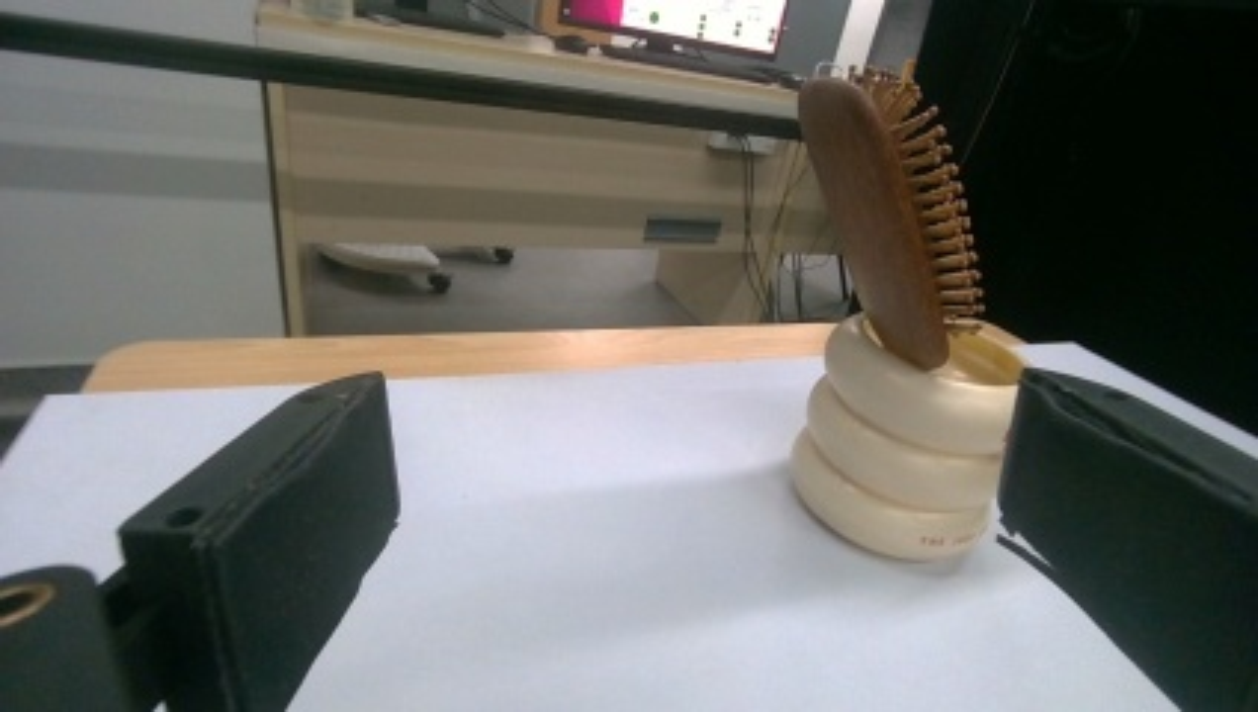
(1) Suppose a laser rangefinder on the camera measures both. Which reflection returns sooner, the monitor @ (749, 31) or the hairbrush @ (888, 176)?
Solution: the hairbrush
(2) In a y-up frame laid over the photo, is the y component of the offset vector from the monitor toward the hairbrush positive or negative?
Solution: negative
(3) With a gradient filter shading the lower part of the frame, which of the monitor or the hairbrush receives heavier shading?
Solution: the hairbrush
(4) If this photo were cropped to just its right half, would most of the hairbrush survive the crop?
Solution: yes
